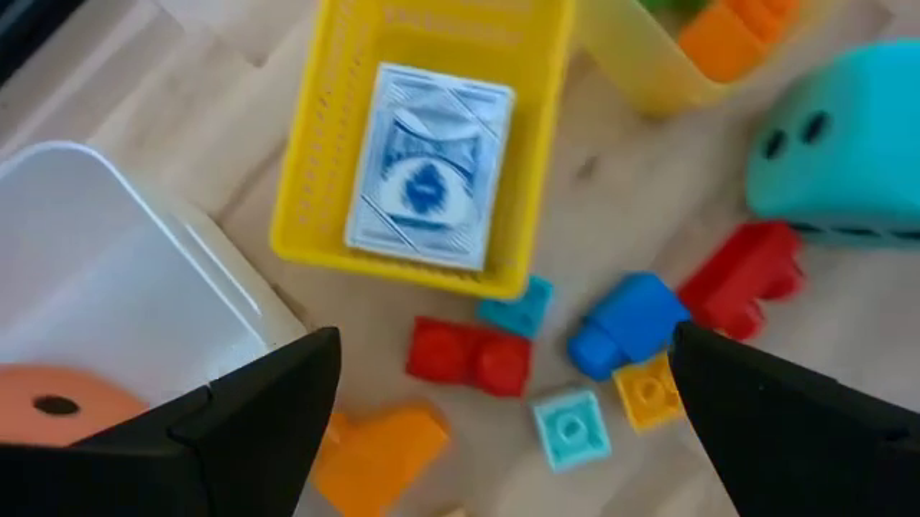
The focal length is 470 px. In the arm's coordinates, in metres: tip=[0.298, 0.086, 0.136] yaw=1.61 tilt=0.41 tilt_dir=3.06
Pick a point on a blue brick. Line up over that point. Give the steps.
Blue brick: at (624, 319)
Spot straight below the gripper: (470, 313)
Offset right in the image ≈ 0.075 m
Offset up in the image ≈ -0.002 m
Image right, in the arm's axes = (cos(yaw), sin(yaw)) = (cos(1.61), sin(1.61)) = (-0.039, 0.999)
Image up, in the arm's axes = (-sin(yaw), cos(yaw)) = (-0.999, -0.039)
Move = offset right × image right + offset up × image up = 0.075 × (-0.039, 0.999) + (-0.002) × (-0.999, -0.039) = (-0.001, 0.075) m
Target = tip + move = (0.298, 0.086) + (-0.001, 0.075) = (0.297, 0.161) m
Distance to move = √((-0.001)² + 0.075²) = 0.075 m
Lined up to begin with (within 0.02 m)? 0.075 ≥ 0.02, so no
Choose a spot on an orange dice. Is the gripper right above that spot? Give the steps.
Orange dice: at (59, 405)
Spot straight below the gripper: (470, 313)
Offset right in the image ≈ -0.186 m
Offset up in the image ≈ -0.037 m
Image right, in the arm's axes = (cos(yaw), sin(yaw)) = (cos(1.61), sin(1.61)) = (-0.039, 0.999)
Image up, in the arm's axes = (-sin(yaw), cos(yaw)) = (-0.999, -0.039)
Move = offset right × image right + offset up × image up = -0.186 × (-0.039, 0.999) + (-0.037) × (-0.999, -0.039) = (0.044, -0.184) m
Target = tip + move = (0.298, 0.086) + (0.044, -0.184) = (0.342, -0.098) m
Distance to move = √(0.044² + (-0.184)²) = 0.189 m
Lined up (within 0.02 m)? 0.189 ≥ 0.02, so no
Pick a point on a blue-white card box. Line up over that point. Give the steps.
Blue-white card box: at (429, 167)
Spot straight below the gripper: (470, 313)
Offset right in the image ≈ -0.022 m
Offset up in the image ≈ 0.072 m
Image right, in the arm's axes = (cos(yaw), sin(yaw)) = (cos(1.61), sin(1.61)) = (-0.039, 0.999)
Image up, in the arm's axes = (-sin(yaw), cos(yaw)) = (-0.999, -0.039)
Move = offset right × image right + offset up × image up = -0.022 × (-0.039, 0.999) + 0.072 × (-0.999, -0.039) = (-0.071, -0.025) m
Target = tip + move = (0.298, 0.086) + (-0.071, -0.025) = (0.227, 0.061) m
Distance to move = √((-0.071)² + (-0.025)²) = 0.075 m
Lined up to begin with (within 0.02 m)? 0.075 ≥ 0.02, so no
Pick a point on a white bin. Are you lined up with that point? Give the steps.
White bin: at (99, 273)
Spot straight below the gripper: (470, 313)
Offset right in the image ≈ -0.200 m
Offset up in the image ≈ 0.023 m
Image right, in the arm's axes = (cos(yaw), sin(yaw)) = (cos(1.61), sin(1.61)) = (-0.039, 0.999)
Image up, in the arm's axes = (-sin(yaw), cos(yaw)) = (-0.999, -0.039)
Move = offset right × image right + offset up × image up = -0.200 × (-0.039, 0.999) + 0.023 × (-0.999, -0.039) = (-0.015, -0.201) m
Target = tip + move = (0.298, 0.086) + (-0.015, -0.201) = (0.283, -0.115) m
Distance to move = √((-0.015)² + (-0.201)²) = 0.202 m
Lined up (within 0.02 m)? 0.202 ≥ 0.02, so no
